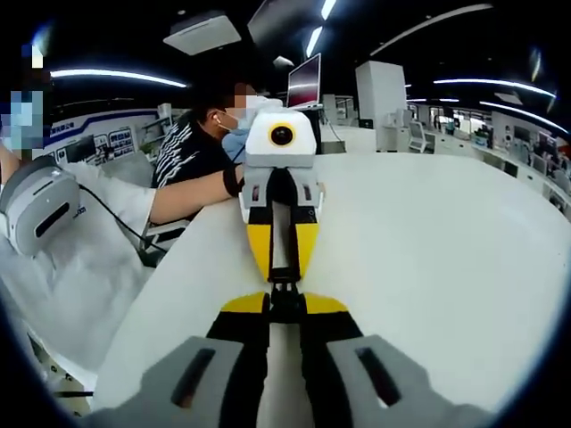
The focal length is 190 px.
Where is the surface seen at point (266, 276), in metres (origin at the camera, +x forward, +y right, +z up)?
(0.150, -0.015, -0.053)

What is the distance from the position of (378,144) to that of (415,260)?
493.0 centimetres

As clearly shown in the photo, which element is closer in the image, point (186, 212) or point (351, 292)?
point (351, 292)

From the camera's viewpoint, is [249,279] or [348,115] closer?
[249,279]

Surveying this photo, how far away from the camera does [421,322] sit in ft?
0.32

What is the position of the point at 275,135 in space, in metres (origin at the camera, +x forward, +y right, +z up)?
(0.199, -0.011, 0.088)

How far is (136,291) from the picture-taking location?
0.811 feet

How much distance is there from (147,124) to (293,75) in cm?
544.4

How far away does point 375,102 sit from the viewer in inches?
145.90

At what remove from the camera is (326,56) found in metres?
3.50

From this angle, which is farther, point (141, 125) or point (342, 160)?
point (141, 125)

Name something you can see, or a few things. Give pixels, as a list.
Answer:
- wall posters [114,143]

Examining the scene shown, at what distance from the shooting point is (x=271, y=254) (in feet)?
0.54

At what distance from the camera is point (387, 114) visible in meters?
3.75

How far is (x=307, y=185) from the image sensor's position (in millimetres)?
208

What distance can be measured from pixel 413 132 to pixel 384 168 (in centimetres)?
338.9

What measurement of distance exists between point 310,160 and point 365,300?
16.1 centimetres

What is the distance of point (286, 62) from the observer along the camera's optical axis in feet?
4.03
